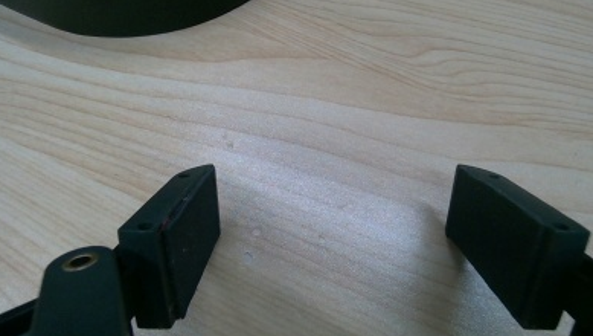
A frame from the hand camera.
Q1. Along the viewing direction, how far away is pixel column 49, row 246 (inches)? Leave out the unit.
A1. 4.1

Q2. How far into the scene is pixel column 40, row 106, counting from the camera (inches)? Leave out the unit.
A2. 5.1

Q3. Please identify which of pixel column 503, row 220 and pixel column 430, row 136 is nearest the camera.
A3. pixel column 503, row 220

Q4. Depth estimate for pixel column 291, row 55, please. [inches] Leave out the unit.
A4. 5.5

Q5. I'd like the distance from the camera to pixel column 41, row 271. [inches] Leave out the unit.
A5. 3.9

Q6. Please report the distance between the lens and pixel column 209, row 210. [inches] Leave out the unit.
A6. 3.3

